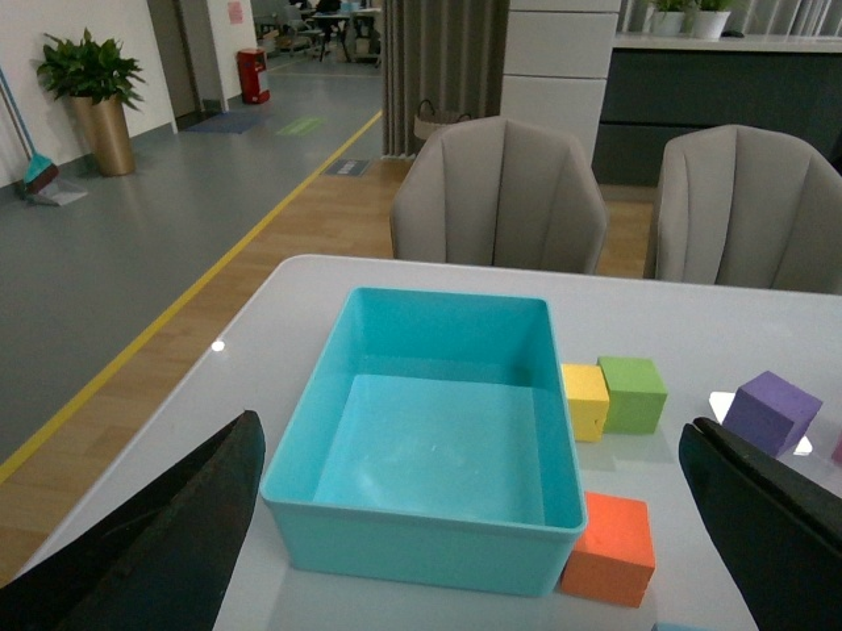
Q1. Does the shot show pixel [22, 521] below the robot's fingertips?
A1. Yes.

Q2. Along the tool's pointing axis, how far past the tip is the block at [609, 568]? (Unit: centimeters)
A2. 17.4 cm ahead.

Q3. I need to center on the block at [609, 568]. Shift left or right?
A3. From what I can see, right.

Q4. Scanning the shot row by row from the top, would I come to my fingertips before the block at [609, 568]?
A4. Yes.

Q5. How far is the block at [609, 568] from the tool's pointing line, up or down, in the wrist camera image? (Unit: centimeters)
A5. 29.3 cm down relative to the gripper axis.

